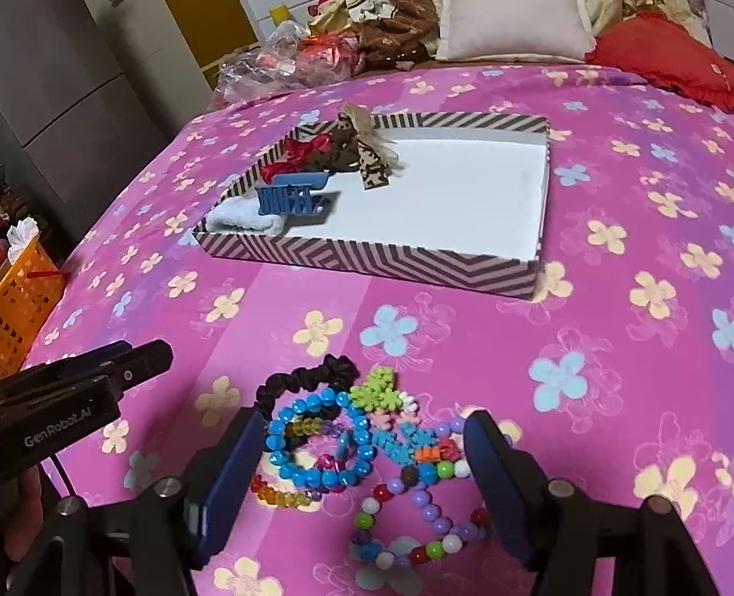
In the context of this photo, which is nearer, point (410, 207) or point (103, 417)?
point (103, 417)

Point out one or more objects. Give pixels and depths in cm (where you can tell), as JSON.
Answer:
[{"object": "green bead charm", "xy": [377, 392], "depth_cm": 19.9}, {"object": "blue bead bracelet", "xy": [312, 443]}, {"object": "grey fridge", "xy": [50, 92]}, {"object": "black scrunchie", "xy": [306, 380], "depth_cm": 22.8}]

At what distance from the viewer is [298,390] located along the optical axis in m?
0.232

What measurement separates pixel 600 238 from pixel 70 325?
2.146 ft

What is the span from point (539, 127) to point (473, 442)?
0.352 metres

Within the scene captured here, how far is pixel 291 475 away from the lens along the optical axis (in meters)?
0.182

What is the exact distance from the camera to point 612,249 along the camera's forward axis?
0.762ft

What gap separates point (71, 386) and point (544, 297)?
10.59 inches

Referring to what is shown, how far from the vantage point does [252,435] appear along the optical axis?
3.87 inches

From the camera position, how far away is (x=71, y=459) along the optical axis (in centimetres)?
24.6

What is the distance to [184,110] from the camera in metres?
1.472

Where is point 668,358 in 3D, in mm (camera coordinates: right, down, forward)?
(188, 34, 166)

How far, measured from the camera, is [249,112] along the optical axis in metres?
0.784

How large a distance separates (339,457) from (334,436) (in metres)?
0.012

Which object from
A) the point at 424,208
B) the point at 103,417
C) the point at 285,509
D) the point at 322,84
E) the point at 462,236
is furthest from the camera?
the point at 322,84

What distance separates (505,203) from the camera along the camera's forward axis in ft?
0.968

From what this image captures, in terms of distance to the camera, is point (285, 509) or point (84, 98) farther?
point (84, 98)

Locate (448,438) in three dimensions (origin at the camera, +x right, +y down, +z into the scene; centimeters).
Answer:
(4.3, 7.2, 17.5)
